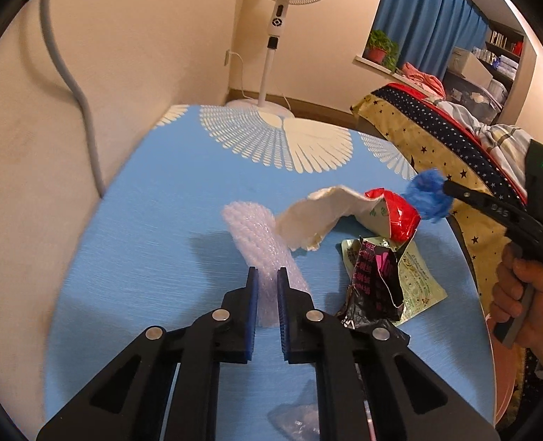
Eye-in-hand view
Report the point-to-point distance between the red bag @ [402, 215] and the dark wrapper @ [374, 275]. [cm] Approximately 11.0 centimeters.
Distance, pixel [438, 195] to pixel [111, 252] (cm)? Approximately 35.5 centimeters.
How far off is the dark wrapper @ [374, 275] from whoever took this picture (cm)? Approximately 16.0 centimeters.
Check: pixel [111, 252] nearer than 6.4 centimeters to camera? No.
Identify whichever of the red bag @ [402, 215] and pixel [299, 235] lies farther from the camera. The red bag @ [402, 215].
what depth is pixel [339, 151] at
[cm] Approximately 32.7 centimeters.
